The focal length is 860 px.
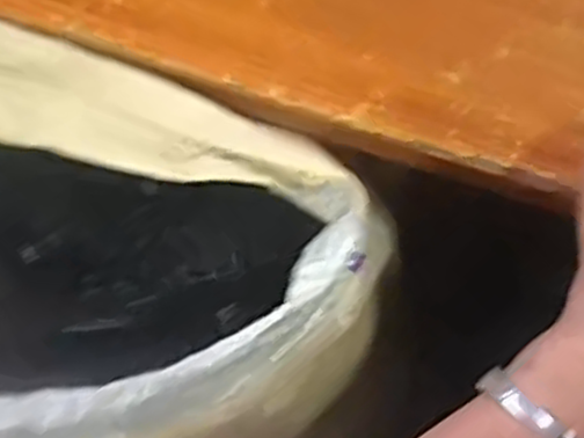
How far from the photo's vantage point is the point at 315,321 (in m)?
0.41

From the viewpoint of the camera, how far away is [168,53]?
48.2 cm

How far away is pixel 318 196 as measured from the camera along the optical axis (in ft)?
1.40

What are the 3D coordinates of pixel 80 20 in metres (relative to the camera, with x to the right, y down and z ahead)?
(-0.103, -0.102, 0.498)

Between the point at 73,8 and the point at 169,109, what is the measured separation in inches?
3.49

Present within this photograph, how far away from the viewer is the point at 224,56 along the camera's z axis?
1.557ft

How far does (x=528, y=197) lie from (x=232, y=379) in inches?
6.62

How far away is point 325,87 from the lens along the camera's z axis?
0.46 m

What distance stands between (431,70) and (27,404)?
24.5cm

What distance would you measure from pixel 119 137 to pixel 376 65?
0.13m

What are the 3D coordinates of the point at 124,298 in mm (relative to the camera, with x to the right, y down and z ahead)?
(-93, 48, 553)

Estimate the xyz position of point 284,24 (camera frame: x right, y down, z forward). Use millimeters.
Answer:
(0, -101, 471)

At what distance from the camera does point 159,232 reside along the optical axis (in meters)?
0.55

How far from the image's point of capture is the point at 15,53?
498 millimetres

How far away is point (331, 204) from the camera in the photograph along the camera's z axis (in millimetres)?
427

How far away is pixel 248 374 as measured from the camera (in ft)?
1.32
